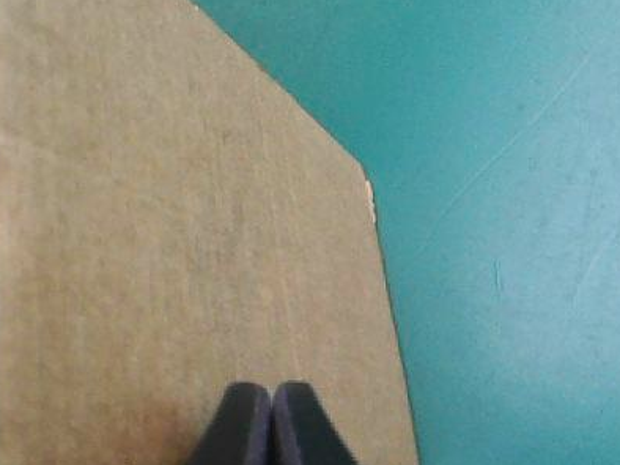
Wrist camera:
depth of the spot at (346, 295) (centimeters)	21.7
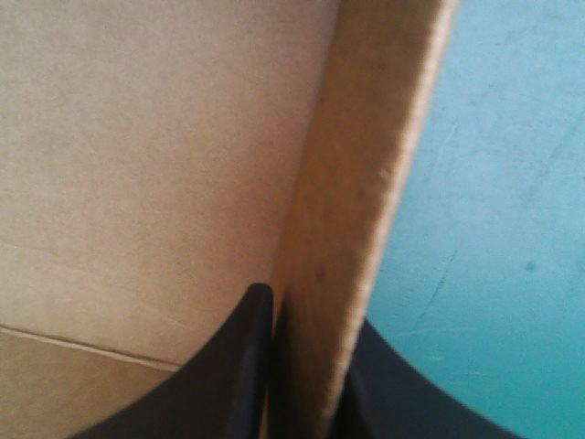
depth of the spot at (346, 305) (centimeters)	7.8
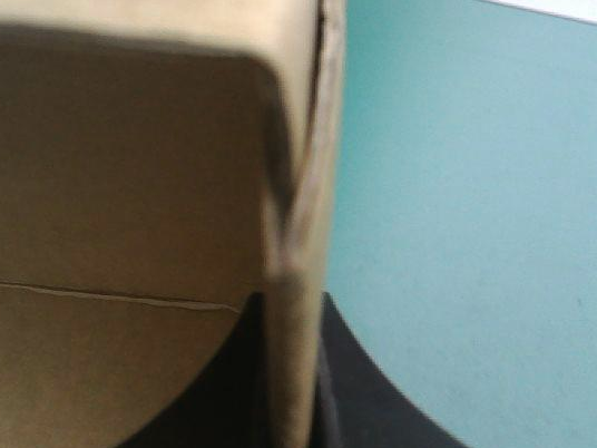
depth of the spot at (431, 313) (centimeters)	30.4
